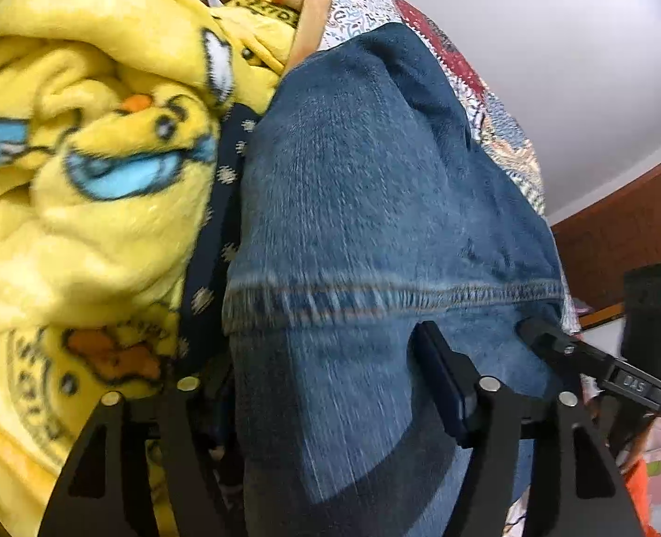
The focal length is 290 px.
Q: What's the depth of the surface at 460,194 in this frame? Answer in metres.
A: 0.140m.
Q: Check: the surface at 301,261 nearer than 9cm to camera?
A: Yes.
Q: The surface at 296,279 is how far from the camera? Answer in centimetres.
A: 6.9cm.
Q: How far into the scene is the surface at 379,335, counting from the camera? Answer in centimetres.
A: 7.5cm.
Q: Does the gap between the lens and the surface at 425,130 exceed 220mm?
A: No.
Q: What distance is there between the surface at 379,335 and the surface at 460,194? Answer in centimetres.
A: 10.4cm.
